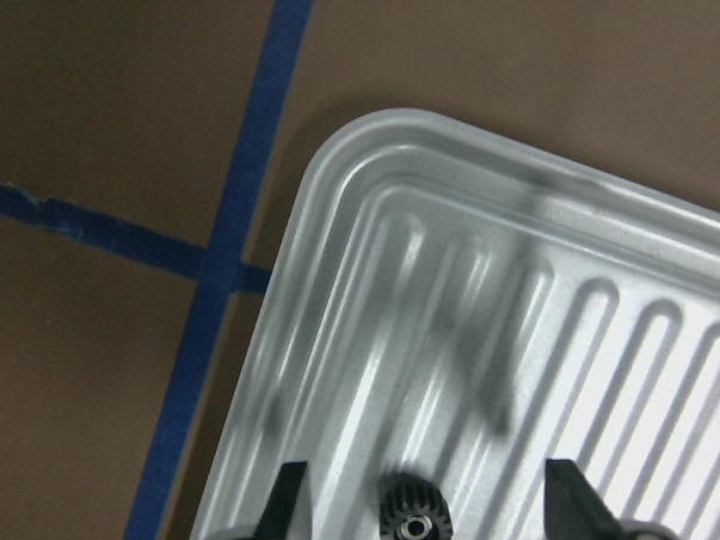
Q: Is the gripper pointing at the bearing gear tightly enough, meaning within 2.9cm? Yes or no?
A: yes
Q: Estimate the camera's range to the bearing gear.
A: 16.4cm
